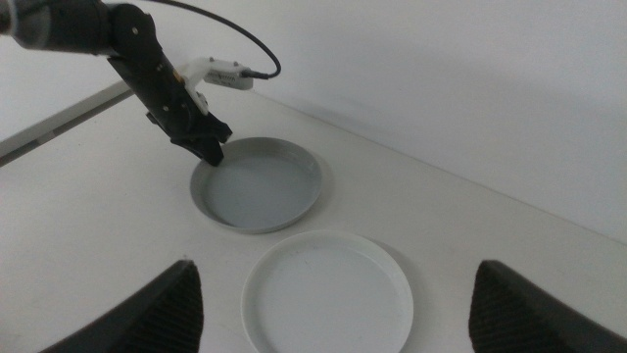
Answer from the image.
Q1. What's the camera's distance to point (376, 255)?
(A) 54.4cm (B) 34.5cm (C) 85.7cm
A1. A

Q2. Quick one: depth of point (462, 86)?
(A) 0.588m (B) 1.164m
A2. A

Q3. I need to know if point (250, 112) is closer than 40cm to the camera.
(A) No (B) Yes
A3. A

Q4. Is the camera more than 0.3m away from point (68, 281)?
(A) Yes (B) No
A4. A

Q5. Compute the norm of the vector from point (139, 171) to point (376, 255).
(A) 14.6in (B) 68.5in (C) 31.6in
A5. A

